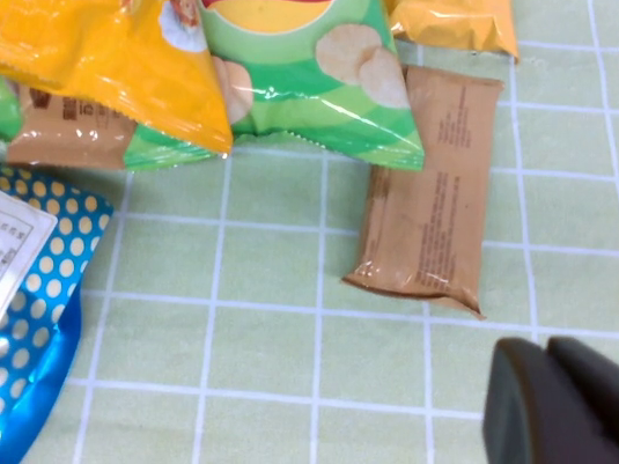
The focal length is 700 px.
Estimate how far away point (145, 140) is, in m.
0.33
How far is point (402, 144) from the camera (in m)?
0.32
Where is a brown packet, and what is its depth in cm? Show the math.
Position in the image: (427, 192)
Endpoints: (372, 170), (488, 198)
Span in the image = √((488 - 372)² + (198 - 170)²) = 119 px
True span ≈ 5.5 cm
Distance from the camera = focal length · true span / span in the image = 700 · 5.5 / 119 = 32.4 cm
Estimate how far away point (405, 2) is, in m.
0.37
